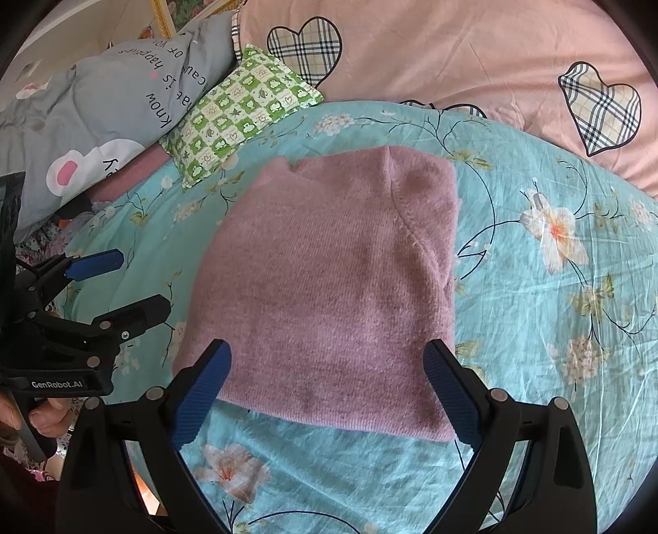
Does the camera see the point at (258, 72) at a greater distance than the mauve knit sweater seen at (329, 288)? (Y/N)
Y
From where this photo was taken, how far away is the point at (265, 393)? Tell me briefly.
155 mm.
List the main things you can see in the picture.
Folded knitwear, floral bedding, pillows, black grippers, part of a hand
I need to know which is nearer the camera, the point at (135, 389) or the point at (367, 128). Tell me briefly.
The point at (135, 389) is closest.
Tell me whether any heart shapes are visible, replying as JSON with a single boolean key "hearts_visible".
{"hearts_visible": true}
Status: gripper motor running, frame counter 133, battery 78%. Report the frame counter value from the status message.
133
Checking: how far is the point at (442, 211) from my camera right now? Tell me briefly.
Maybe 197 mm.
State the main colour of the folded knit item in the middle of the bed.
The folded knit item is dusty pink.
